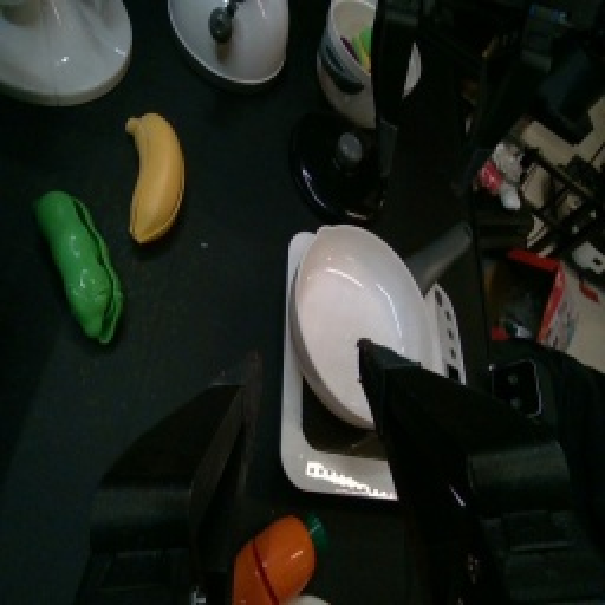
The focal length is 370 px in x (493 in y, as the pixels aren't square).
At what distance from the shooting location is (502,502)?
0.071 meters

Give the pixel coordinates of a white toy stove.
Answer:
(308, 438)

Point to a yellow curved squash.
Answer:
(154, 178)

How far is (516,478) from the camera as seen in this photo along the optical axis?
72 millimetres

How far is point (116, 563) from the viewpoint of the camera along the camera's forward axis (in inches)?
2.69

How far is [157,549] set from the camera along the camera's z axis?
0.226ft

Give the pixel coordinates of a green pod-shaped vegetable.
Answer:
(83, 263)

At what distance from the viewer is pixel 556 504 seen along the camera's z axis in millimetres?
72

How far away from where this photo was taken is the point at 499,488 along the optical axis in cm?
7.1
